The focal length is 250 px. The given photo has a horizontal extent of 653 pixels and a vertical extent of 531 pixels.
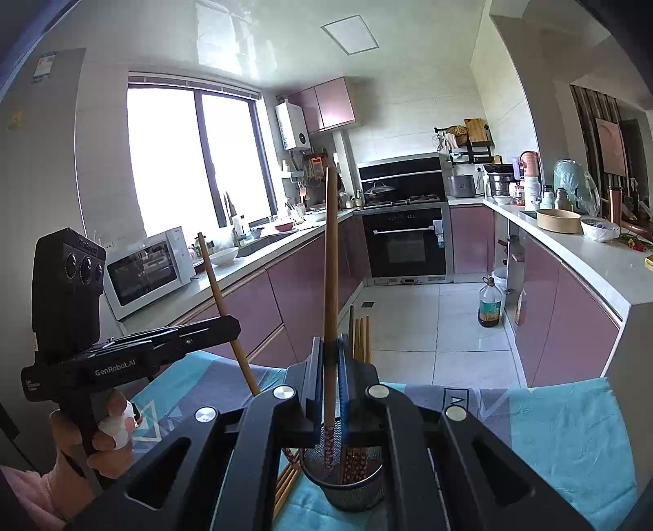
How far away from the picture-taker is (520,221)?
0.90 metres

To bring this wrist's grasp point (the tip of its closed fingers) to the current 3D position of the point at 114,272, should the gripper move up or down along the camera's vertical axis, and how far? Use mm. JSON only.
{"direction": "up", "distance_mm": 73}

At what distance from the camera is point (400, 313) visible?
1.94 m

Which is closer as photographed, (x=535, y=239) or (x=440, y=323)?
(x=535, y=239)

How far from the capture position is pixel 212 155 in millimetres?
1629

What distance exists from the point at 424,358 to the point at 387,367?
230mm

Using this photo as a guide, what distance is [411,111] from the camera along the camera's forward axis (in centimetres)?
210.5

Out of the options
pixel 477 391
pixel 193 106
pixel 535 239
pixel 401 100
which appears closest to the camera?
pixel 477 391

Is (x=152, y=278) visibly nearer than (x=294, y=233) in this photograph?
Yes

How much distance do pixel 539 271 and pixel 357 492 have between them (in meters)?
1.07

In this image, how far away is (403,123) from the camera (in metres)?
2.20

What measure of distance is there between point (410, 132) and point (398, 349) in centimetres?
216.8

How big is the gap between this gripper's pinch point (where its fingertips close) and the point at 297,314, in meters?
1.32

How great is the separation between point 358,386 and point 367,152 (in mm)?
2862

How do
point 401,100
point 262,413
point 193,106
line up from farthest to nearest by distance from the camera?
point 401,100 > point 193,106 > point 262,413

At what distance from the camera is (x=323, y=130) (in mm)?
2332

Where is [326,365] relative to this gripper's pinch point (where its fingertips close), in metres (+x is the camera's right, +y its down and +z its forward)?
(-0.002, 0.002, -0.016)

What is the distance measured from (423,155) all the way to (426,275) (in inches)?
48.67

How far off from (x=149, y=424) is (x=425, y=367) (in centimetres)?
135.5

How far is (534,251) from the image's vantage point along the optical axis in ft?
2.69

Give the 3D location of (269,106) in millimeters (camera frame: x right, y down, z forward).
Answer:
(-594, -1754, 2004)

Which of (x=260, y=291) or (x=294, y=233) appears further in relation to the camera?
(x=294, y=233)

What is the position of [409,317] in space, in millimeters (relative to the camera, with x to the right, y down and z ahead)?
(623, 268, 1843)

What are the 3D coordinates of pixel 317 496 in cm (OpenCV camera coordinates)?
(-1.4, 25.4, 21.8)

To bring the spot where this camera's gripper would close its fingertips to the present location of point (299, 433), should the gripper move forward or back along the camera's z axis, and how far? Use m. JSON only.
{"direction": "back", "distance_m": 0.066}

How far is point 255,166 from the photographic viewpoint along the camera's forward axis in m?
2.14

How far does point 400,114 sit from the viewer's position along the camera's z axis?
2.17 metres
